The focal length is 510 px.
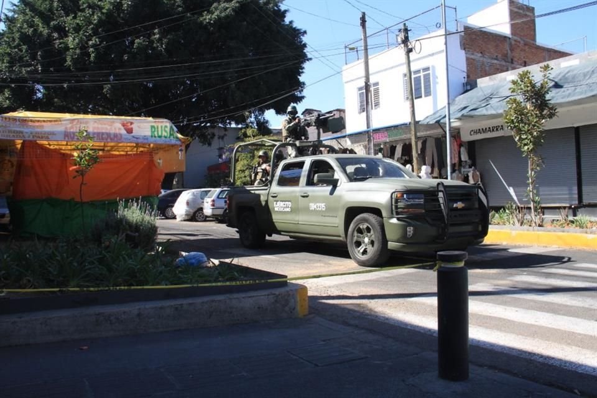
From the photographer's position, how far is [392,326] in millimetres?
5348

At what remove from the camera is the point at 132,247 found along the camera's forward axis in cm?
772

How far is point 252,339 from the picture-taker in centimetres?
492

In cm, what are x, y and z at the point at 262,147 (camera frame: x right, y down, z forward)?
(-94, -134, 1345)

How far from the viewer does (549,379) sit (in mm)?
3857

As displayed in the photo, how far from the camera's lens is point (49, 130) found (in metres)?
10.4

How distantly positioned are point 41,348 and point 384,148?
18932mm

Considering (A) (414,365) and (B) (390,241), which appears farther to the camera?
(B) (390,241)

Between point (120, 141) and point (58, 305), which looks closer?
point (58, 305)

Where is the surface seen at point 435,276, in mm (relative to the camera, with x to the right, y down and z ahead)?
(2130, 1203, 7977)

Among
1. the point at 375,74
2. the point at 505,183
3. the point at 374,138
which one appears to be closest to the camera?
the point at 505,183

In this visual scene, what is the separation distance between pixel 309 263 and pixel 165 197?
697 inches

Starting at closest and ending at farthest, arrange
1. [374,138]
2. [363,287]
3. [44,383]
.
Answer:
[44,383] < [363,287] < [374,138]

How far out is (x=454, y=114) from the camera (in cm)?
1755

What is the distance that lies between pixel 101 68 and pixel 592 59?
23.9m

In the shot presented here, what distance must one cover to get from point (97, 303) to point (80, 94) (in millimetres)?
27331

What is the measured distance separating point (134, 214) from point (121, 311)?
12.7 feet

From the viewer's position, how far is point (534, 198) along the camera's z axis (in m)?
12.4

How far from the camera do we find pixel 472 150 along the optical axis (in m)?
18.7

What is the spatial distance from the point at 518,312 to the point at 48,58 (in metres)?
30.1

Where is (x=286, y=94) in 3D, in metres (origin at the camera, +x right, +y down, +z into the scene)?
(-0.72, -6.56, 32.16)

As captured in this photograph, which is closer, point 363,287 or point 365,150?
point 363,287

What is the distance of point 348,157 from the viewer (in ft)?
31.9
